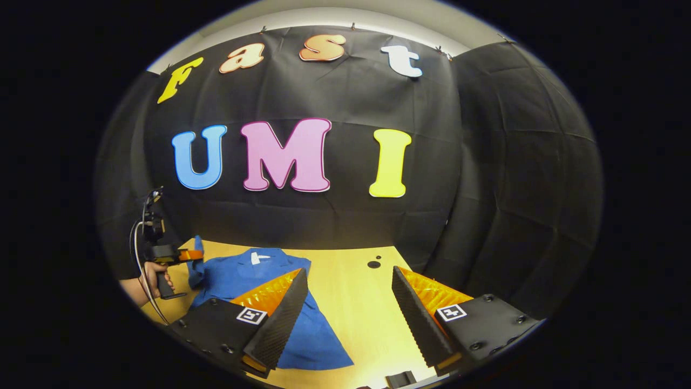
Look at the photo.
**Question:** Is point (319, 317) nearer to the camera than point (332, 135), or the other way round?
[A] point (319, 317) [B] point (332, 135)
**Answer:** A

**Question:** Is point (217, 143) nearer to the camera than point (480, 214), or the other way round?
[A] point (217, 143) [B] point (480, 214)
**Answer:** A

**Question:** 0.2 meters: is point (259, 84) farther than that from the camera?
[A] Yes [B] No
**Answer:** A

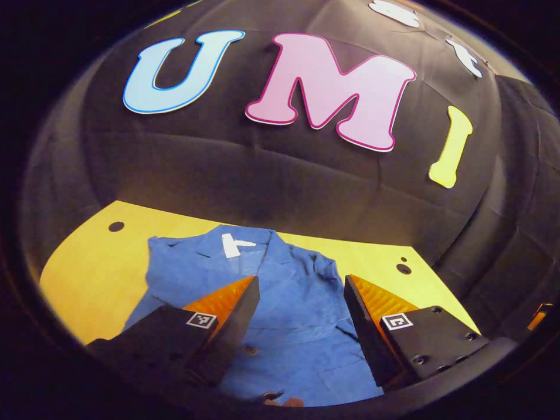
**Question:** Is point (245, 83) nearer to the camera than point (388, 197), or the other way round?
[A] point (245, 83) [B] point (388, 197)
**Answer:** A

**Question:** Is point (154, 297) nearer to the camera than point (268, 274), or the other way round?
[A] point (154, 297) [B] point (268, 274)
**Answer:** A

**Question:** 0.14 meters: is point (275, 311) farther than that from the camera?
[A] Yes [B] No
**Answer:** A

